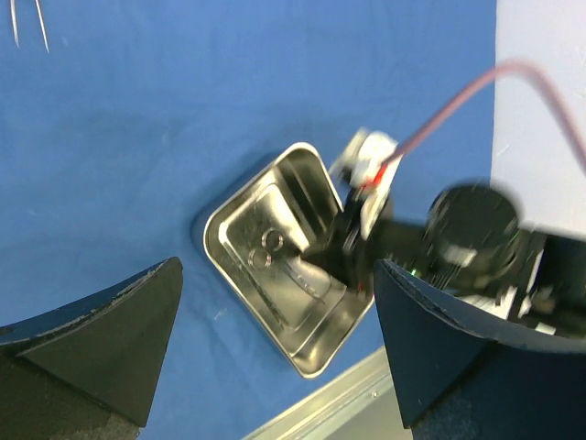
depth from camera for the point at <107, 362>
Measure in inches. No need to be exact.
Roughly 4 inches from the viewpoint.

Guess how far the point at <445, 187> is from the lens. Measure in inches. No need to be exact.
About 26 inches.

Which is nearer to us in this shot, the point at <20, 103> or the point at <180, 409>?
Going with the point at <20, 103>.

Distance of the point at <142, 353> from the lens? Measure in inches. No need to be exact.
That's 4 inches.

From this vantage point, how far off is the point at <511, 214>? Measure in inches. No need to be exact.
Looks like 9 inches.

